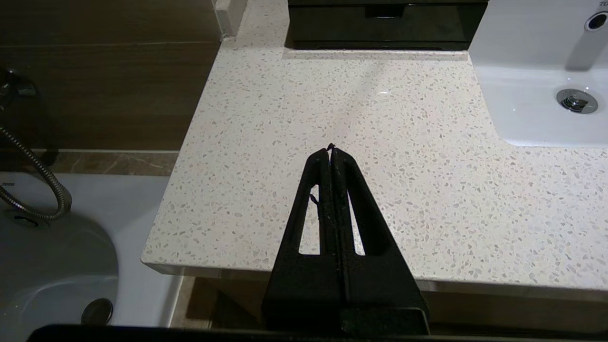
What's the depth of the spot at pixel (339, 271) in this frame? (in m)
roughly 0.077 m
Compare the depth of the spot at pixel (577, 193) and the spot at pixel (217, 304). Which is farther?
the spot at pixel (217, 304)
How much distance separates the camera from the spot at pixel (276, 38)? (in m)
roughly 0.411 m
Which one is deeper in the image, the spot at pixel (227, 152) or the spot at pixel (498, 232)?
the spot at pixel (227, 152)
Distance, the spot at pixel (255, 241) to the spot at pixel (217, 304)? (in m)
roughly 0.278 m
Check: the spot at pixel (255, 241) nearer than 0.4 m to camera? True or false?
true
